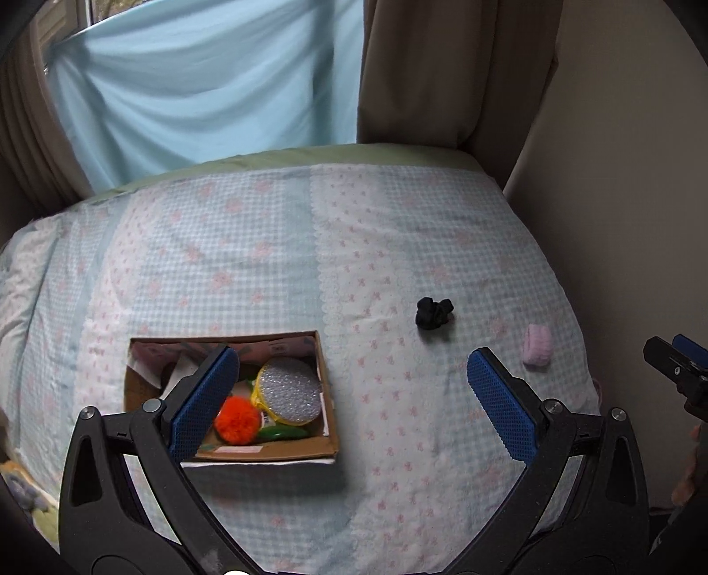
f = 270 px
1. What's the depth to the surface at x=533, y=109?
A) 24.4in B) 42.3in C) 73.5in D) 14.1in
A) 24.4in
2. Depth estimate for the surface at x=323, y=151, please.
A) 59.3in B) 14.6in C) 119.4in D) 29.4in
D) 29.4in
3. So how far away from us is the surface at x=162, y=411 in this picture?
A) 2.5in B) 1.4in
A) 2.5in
